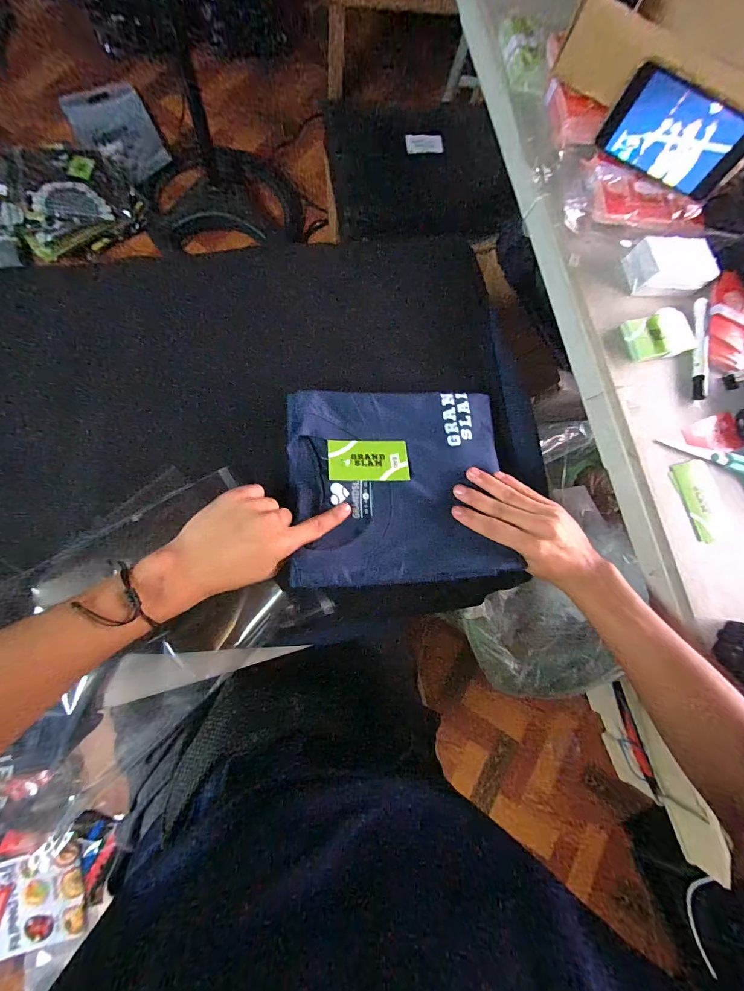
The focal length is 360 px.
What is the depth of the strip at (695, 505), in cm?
41.7
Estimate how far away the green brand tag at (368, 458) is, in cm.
40.8
